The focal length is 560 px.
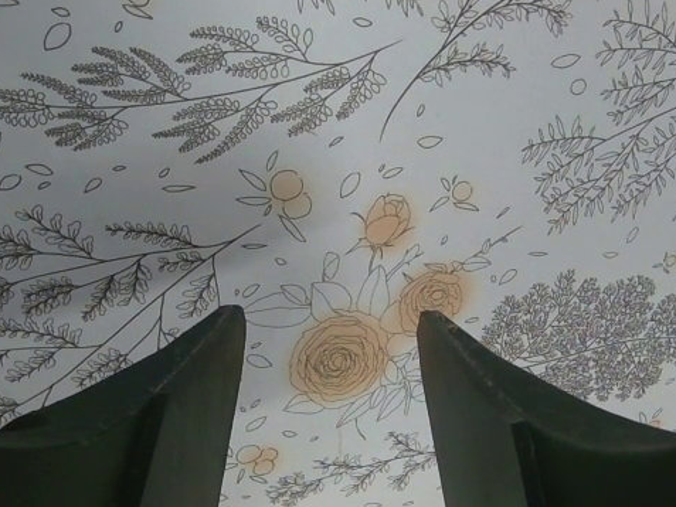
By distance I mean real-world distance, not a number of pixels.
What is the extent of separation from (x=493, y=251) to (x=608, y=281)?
0.206 feet

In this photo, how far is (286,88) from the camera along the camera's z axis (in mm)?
166

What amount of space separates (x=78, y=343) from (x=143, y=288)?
0.028 m

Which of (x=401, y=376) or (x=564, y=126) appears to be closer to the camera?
(x=564, y=126)

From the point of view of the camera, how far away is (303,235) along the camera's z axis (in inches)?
7.34

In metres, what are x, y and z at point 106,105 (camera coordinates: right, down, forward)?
(-0.064, -0.041, 0.153)

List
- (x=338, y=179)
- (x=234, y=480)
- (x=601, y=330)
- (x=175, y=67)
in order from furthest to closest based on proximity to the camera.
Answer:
1. (x=601, y=330)
2. (x=234, y=480)
3. (x=338, y=179)
4. (x=175, y=67)

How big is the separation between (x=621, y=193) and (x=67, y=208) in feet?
0.662

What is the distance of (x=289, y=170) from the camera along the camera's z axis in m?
0.176

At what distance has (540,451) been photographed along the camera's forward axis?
0.062 meters

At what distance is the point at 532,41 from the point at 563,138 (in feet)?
0.125

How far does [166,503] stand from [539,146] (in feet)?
0.563

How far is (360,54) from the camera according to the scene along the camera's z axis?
169 millimetres

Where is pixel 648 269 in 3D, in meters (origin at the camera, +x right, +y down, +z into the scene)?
(0.136, 0.007, 0.243)

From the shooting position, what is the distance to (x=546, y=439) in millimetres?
64

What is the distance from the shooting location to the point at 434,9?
17.1 cm

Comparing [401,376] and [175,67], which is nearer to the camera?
[175,67]

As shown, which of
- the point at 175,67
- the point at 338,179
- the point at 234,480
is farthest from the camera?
the point at 234,480

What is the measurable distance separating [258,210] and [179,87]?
1.74 inches

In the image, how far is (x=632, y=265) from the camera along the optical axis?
239 millimetres

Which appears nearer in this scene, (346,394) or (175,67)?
(175,67)

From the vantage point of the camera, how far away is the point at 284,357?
203 mm

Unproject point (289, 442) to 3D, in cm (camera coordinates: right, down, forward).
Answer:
(-1.9, 7.5, 21.9)
